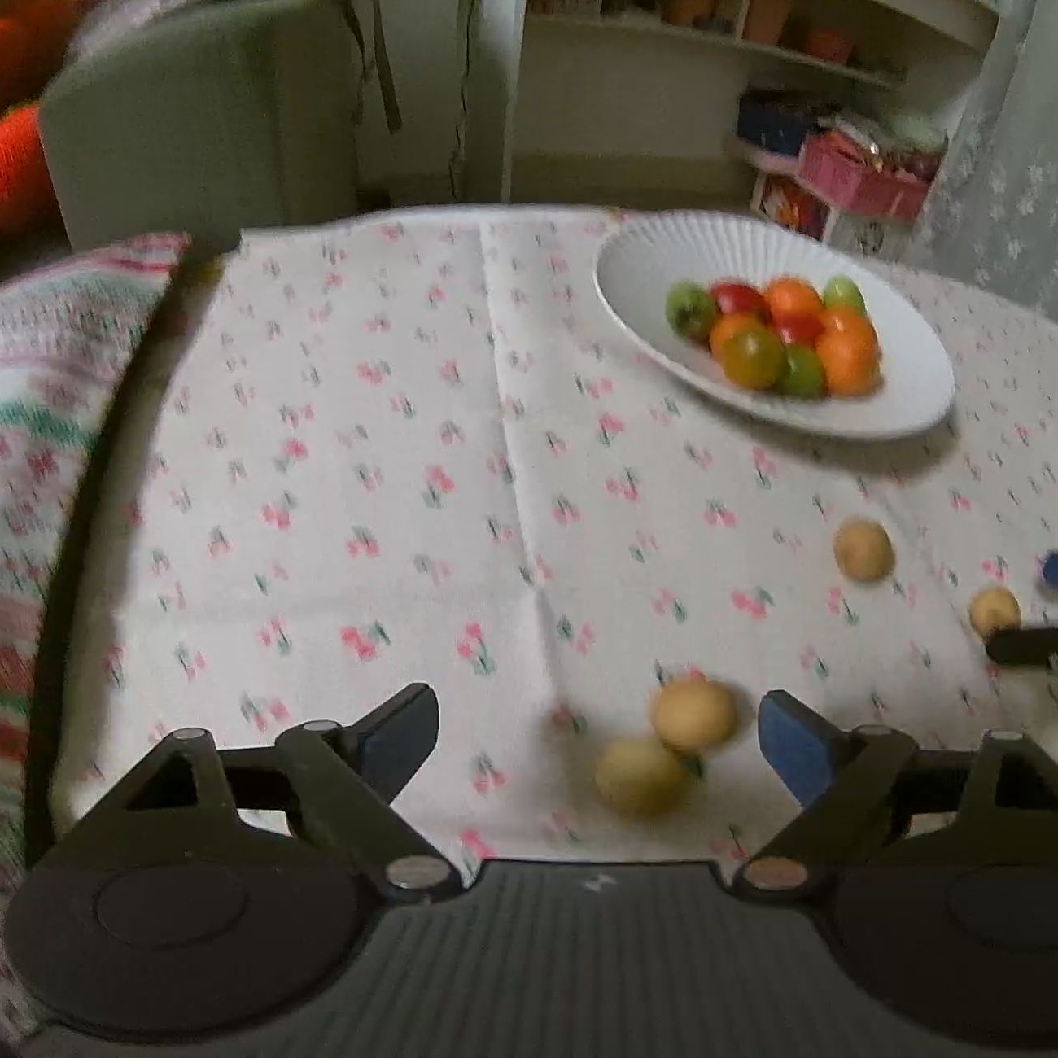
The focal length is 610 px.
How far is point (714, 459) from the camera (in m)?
0.283
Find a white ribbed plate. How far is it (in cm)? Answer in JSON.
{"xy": [655, 251], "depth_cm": 33.1}
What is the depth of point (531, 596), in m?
0.228
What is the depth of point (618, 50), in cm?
94.7
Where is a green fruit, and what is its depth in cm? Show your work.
Location: (691, 310)
Opposite edges: (666, 299), (714, 323)
Apparent size = √((714 - 666)² + (323 - 299)²) = 54 px
True size ≈ 2.7 cm
Depth = focal length × true size / apparent size = 610 × 2.7 / 54 = 30.5 cm
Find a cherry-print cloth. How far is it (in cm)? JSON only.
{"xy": [397, 456], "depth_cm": 25.9}
